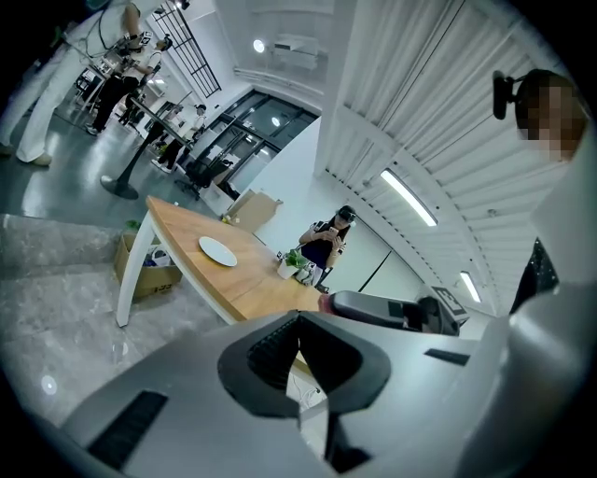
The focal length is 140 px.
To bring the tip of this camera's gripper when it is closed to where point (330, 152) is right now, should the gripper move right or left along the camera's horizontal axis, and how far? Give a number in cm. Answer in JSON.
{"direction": "right", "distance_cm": 69.0}

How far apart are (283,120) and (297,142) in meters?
1.722

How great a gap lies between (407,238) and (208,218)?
438.6 cm

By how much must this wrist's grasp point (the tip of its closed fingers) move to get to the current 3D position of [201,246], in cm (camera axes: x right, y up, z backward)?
(-34.2, 3.3, -31.7)

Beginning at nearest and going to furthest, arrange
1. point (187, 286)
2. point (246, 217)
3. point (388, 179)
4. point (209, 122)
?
point (187, 286) < point (388, 179) < point (246, 217) < point (209, 122)

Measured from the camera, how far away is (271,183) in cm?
365.3

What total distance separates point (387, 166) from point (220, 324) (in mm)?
3089

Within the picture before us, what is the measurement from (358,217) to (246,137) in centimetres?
461.2

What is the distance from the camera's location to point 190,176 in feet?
9.281

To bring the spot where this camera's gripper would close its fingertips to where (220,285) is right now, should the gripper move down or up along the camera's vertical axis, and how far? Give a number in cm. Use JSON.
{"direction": "down", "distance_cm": 7.3}

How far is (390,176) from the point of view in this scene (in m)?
1.758

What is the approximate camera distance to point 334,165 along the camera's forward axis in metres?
3.105

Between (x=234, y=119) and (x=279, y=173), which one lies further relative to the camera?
(x=234, y=119)

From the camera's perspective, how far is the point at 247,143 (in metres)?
4.175

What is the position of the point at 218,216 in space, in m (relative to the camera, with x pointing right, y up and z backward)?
(-2.004, 0.597, -3.238)

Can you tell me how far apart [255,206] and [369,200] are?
2964 mm

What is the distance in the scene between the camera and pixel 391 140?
5.025 feet

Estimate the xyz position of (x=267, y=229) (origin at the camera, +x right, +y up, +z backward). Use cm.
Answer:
(-81.7, 27.8, -360.1)

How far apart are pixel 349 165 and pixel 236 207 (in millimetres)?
2953

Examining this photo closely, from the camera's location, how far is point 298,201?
11.863 ft

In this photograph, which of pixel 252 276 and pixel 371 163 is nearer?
pixel 252 276

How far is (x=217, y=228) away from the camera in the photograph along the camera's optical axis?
0.725 meters

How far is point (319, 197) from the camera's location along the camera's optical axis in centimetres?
360.4

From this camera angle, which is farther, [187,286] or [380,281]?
[380,281]

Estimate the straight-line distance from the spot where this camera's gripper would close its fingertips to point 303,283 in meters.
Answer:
1.008

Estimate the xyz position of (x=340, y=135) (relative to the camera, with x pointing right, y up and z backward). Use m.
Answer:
(0.751, 1.855, -2.123)

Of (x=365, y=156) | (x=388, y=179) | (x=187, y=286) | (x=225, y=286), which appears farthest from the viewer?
(x=365, y=156)
